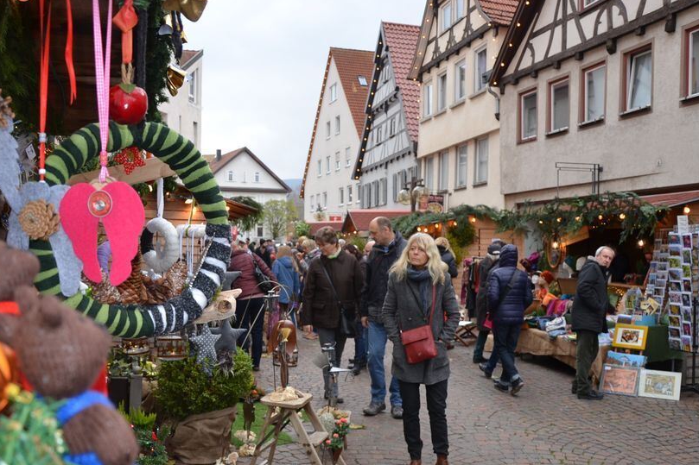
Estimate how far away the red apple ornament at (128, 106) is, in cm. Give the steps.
Edges: (128, 83), (128, 125)
Actual size ≈ 16.2 cm
Size in the image = 125 − 83 = 42 px
Focal length ≈ 670 px
Distance from the camera = focal length × actual size / size in the image = 670 × 16.2 / 42 = 258.4 cm
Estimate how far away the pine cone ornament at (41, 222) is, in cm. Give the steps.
Edges: (17, 219), (59, 219)
Actual size ≈ 14.1 cm
Size in the image = 59 − 17 = 42 px
Distance from the camera = focal length × actual size / size in the image = 670 × 14.1 / 42 = 224.9 cm
